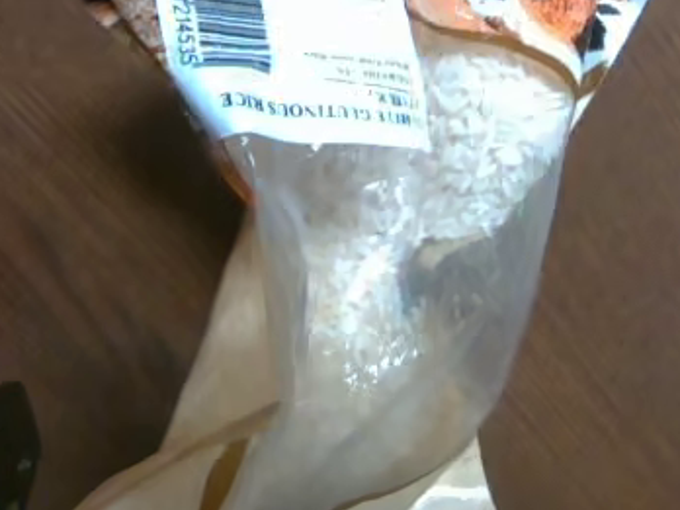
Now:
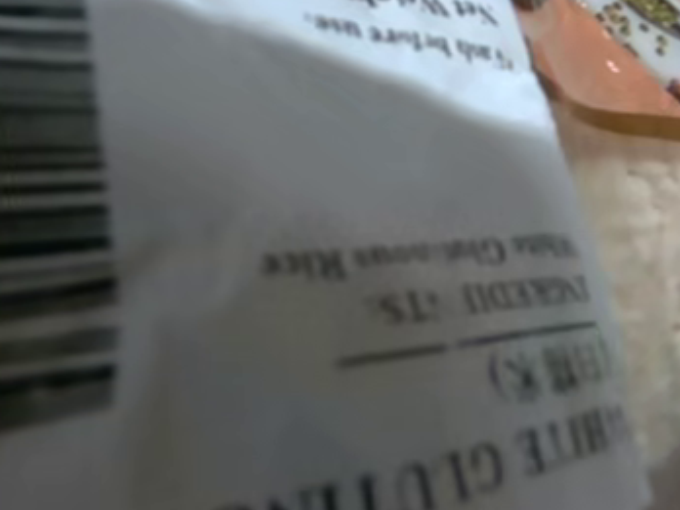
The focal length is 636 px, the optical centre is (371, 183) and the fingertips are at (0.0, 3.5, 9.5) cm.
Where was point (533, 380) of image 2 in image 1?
[384, 99]
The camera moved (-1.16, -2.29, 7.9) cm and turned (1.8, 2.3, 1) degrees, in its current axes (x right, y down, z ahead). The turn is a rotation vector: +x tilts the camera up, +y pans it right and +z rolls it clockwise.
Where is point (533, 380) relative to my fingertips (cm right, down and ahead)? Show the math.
Match in image 1: (384, 99)
Lens distortion: small
Corrected for the turn = (384, 99) rotated by (-1.8, -2.3, -1) degrees = (357, 119)
Disparity in y = 119 - 380 = -261 px
Pixels from centre = 119 - 183 = -64 px
Depth = (focal length * move down - pixels from centre * move ahead) / disparity = (636 * (-2.29) - (-64) * 7.9) / (-261) = (-1456.44 - (-505.6)) / (-261) = -950.84 / (-261) = 3.6 cm
Right of the camera = (x - centre x) * depth / focal length = (533 - 371) * 3.6 / 636 = 0.9 cm
Down from the camera = (y - centre y) * depth / focal length = (380 - 183) * 3.6 / 636 = 1.1 cm
From the fingertips = (right, down, depth) - fingertips = (0.9, 1.1, 3.6) - (0.0, 3.5, 9.5) = (0.9, -2.4, -5.9) cm
Between the fingers? no
